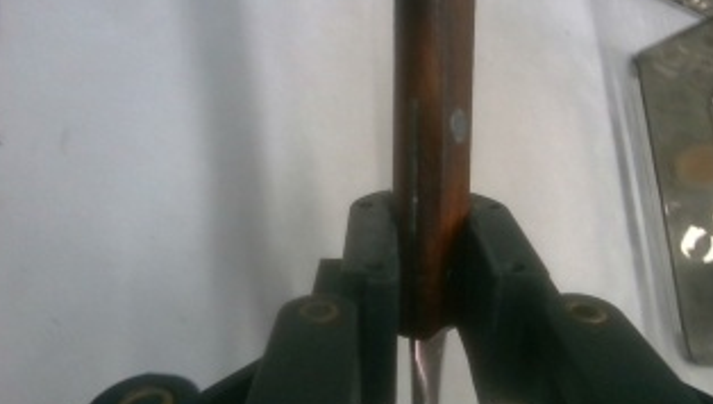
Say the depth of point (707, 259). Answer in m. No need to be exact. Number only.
0.20
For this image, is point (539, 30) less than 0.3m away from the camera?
yes
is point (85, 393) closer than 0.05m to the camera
no
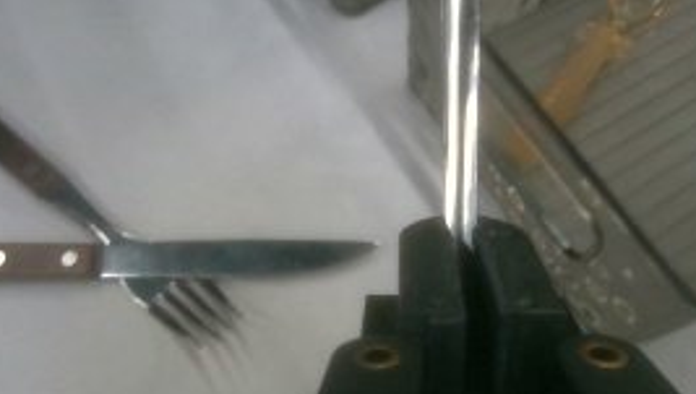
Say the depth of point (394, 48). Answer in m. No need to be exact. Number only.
0.27
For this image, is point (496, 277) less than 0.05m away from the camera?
no
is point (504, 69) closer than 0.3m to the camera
yes
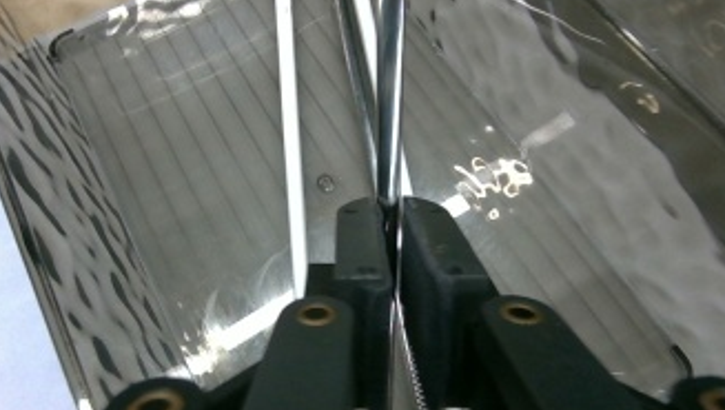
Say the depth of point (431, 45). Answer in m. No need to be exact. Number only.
0.21
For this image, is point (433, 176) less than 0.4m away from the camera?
yes
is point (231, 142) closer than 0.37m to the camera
yes
